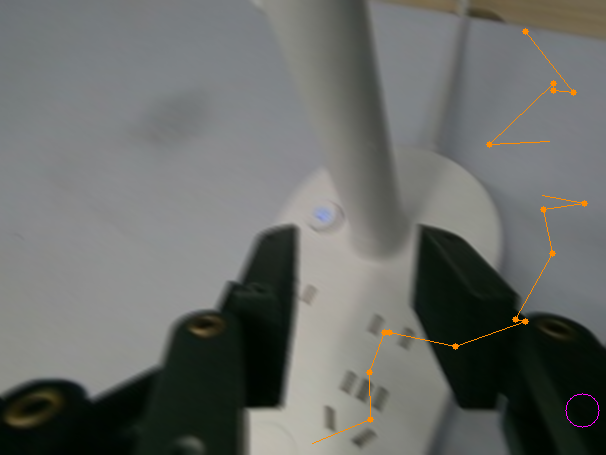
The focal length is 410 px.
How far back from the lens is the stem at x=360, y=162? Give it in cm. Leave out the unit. 12.1
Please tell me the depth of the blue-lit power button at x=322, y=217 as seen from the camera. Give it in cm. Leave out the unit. 18.7
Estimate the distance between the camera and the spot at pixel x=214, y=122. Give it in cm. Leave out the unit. 28.9
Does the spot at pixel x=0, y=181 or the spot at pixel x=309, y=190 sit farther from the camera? spot at pixel x=0, y=181
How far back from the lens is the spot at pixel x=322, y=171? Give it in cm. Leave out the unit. 20.4
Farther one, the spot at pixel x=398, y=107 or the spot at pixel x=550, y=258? spot at pixel x=398, y=107
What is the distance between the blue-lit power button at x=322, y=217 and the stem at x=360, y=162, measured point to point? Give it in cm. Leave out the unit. 6.9
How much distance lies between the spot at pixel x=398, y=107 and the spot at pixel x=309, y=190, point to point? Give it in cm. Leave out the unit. 9.1
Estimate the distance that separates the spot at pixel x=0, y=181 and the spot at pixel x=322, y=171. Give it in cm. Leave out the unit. 27.9
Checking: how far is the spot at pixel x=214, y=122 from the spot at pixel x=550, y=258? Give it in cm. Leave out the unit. 22.1
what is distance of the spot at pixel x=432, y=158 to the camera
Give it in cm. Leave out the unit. 19.0
